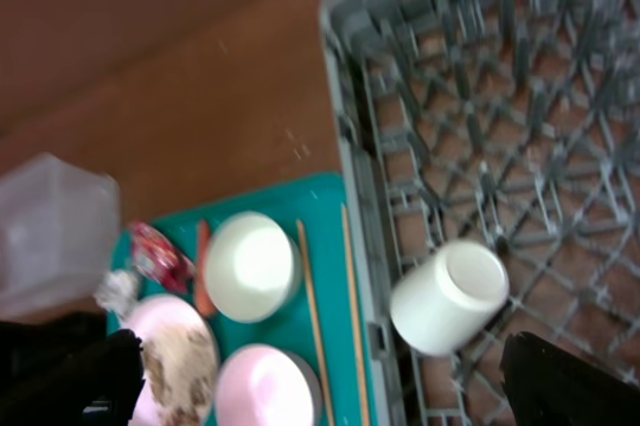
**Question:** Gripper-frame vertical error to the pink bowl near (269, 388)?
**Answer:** It's 28.9 centimetres down.

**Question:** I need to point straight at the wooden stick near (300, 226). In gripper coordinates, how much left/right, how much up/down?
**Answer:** It's 2.8 centimetres to the left and 13.6 centimetres down in the gripper's frame.

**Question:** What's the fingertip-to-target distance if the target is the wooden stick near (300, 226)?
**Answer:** That's about 36.5 centimetres.

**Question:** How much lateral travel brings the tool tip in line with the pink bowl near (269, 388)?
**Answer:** Around 6.1 centimetres to the left.

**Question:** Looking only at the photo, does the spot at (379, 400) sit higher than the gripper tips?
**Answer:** No.

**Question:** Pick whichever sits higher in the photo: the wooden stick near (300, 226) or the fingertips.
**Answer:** The wooden stick near (300, 226) is higher in the photo.

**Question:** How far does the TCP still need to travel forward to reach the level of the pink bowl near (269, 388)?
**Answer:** Roughly 23.5 centimetres ahead of the tips.

